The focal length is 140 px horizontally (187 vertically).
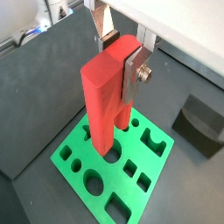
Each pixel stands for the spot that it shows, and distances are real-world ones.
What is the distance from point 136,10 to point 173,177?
14.55 inches

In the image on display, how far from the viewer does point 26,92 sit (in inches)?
14.19

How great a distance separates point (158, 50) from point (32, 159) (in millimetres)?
577

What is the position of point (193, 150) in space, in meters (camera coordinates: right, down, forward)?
(0.246, 0.083, 0.395)

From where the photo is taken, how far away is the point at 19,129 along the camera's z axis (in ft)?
1.182

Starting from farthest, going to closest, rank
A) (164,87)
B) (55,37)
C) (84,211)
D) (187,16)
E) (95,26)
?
1. (164,87)
2. (55,37)
3. (84,211)
4. (95,26)
5. (187,16)

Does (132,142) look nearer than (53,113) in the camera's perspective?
Yes

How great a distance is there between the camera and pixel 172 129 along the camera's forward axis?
1.400 ft

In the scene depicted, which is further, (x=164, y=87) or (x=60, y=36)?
(x=164, y=87)

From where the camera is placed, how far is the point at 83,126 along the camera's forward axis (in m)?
0.385

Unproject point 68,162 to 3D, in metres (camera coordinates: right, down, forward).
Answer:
(-0.100, 0.091, 0.336)

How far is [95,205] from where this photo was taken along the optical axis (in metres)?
0.294

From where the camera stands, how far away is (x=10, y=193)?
333 mm

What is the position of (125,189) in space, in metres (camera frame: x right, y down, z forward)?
(0.036, 0.129, 0.307)

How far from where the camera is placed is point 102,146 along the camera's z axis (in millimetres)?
177

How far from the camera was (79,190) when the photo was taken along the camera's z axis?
1.009 ft

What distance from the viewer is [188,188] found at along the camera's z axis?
13.79 inches

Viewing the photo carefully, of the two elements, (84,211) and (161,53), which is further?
(161,53)

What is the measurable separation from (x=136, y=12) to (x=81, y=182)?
29.9 cm

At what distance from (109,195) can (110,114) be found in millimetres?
204

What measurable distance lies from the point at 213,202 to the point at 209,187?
0.026 metres

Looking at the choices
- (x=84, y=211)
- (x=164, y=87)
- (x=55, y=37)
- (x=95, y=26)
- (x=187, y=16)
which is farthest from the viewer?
(x=164, y=87)

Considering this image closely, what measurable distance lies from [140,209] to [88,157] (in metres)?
0.146
